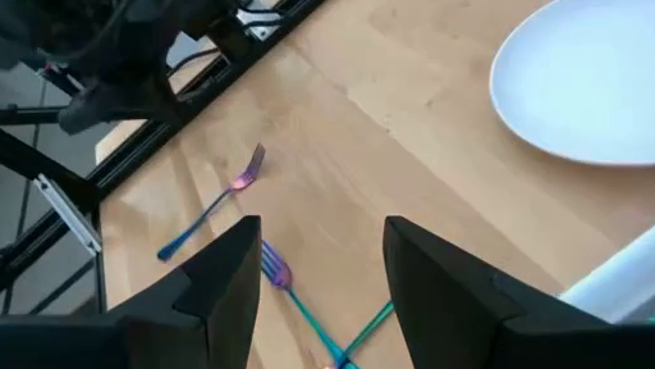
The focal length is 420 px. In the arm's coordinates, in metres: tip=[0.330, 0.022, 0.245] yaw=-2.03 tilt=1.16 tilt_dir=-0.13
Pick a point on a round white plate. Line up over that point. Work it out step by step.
Round white plate: at (604, 65)
Where the gripper would land: below the picture
Offset right in the picture ≈ 0.139 m
Offset up in the picture ≈ 0.231 m
Picture right, in the arm's axes = (cos(yaw), sin(yaw)) = (cos(-2.03), sin(-2.03)) = (-0.443, -0.896)
Picture up, in the arm's axes = (-sin(yaw), cos(yaw)) = (0.896, -0.443)
Move = offset right × picture right + offset up × picture up = 0.139 × (-0.443, -0.896) + 0.231 × (0.896, -0.443) = (0.145, -0.227) m
Goal = tip + move = (0.330, 0.022) + (0.145, -0.227) = (0.475, -0.205) m
Distance to move = √(0.145² + (-0.227)²) = 0.269 m
Lined up to begin with (within 0.02 m)? 0.269 ≥ 0.02, so no
